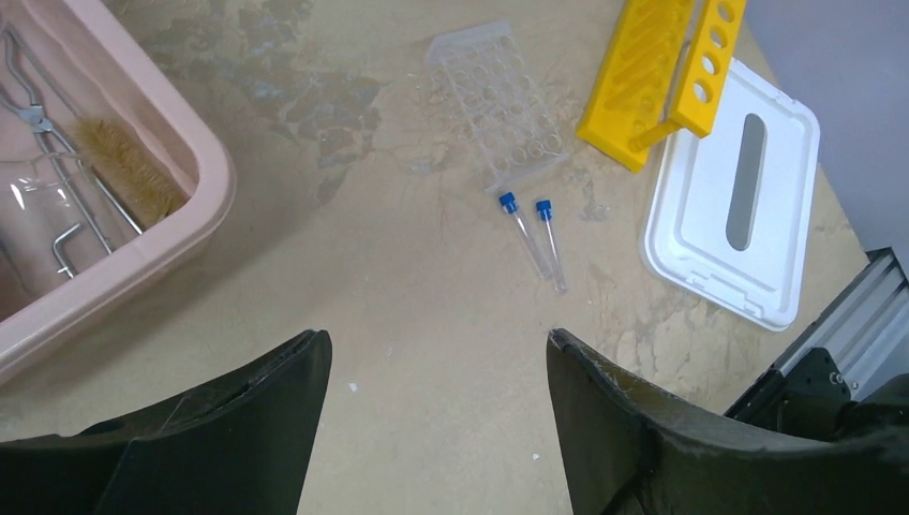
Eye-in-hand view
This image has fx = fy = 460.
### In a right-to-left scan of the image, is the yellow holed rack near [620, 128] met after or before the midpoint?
Before.

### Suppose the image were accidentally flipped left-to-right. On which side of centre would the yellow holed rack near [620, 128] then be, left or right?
Left.

